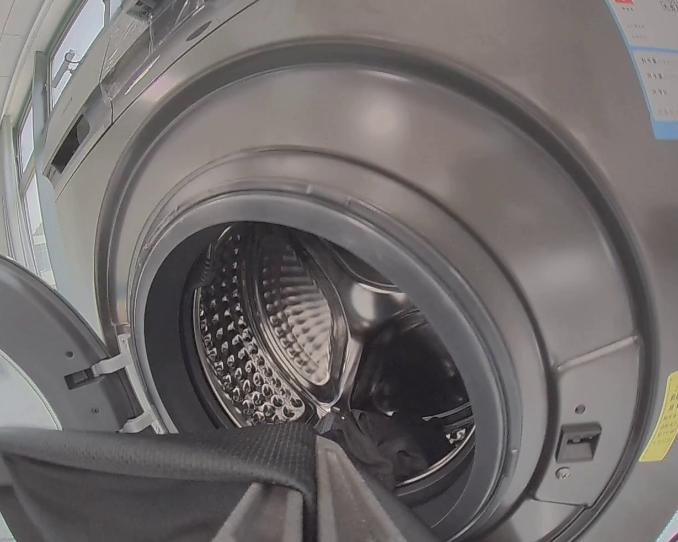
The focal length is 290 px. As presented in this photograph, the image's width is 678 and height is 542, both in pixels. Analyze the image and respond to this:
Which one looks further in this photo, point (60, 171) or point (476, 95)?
point (60, 171)

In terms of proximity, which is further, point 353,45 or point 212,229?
point 212,229

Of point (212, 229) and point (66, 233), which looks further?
point (66, 233)

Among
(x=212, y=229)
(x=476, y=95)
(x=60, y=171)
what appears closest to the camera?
(x=476, y=95)

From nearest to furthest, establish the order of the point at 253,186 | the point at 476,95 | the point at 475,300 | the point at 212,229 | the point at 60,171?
1. the point at 476,95
2. the point at 475,300
3. the point at 253,186
4. the point at 212,229
5. the point at 60,171

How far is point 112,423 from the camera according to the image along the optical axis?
221mm

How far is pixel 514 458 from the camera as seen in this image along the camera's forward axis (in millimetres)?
120

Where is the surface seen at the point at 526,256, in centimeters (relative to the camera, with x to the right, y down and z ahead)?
(7.8, -0.7, 10.9)

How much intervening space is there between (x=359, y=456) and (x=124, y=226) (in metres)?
0.320

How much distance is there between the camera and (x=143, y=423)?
25.1 cm

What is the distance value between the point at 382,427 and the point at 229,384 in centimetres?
20.1

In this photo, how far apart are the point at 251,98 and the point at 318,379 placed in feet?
1.583

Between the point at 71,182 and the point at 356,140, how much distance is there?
1.042 feet

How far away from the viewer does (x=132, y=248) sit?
21.0 cm

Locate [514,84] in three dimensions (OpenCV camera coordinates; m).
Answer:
(0.068, -0.071, 0.090)

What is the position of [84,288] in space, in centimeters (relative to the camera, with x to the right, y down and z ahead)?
(-30.0, 1.7, 26.1)

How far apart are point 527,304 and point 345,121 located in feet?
0.373

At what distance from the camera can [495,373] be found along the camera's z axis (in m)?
0.118

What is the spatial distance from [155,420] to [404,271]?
1.066 ft

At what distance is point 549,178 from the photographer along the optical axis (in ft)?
0.315

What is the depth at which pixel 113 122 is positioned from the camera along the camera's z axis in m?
0.175

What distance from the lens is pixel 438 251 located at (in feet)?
0.398

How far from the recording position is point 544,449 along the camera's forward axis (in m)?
0.116
